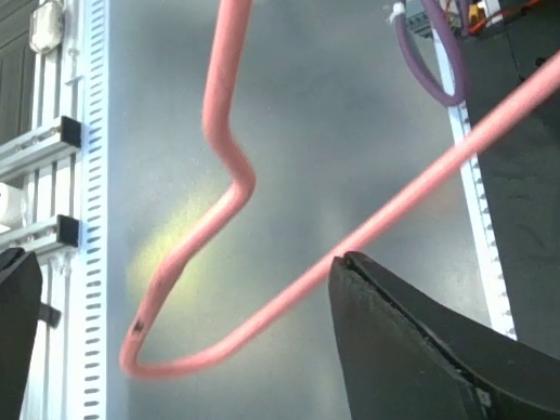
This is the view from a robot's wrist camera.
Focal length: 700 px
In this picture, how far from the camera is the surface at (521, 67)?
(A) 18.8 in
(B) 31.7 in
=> A
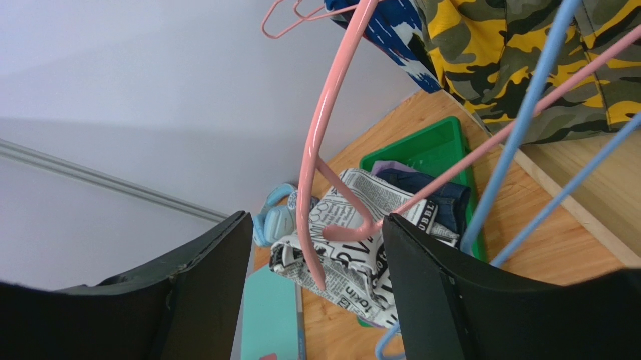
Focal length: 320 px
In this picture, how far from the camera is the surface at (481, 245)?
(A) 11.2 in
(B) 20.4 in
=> B
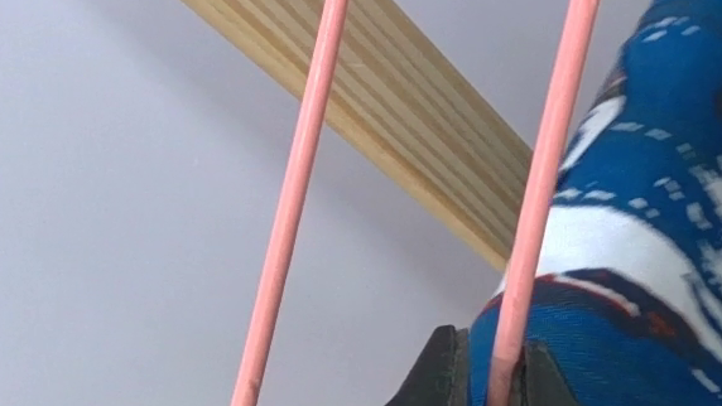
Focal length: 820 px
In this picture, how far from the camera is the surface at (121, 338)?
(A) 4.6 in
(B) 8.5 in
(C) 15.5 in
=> C
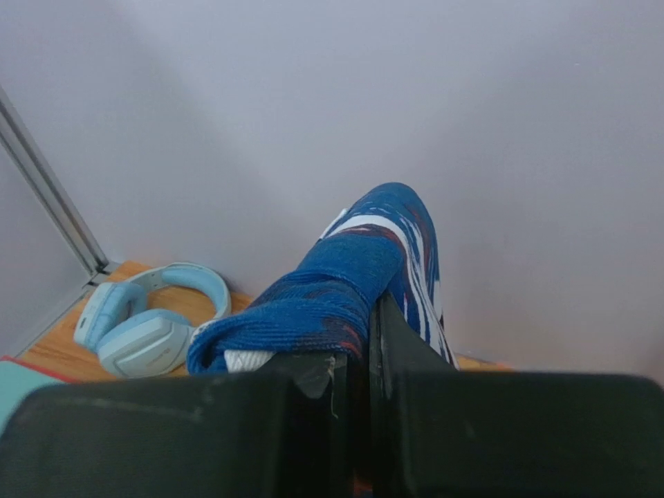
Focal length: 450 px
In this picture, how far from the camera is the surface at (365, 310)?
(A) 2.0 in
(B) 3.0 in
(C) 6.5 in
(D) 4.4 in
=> D
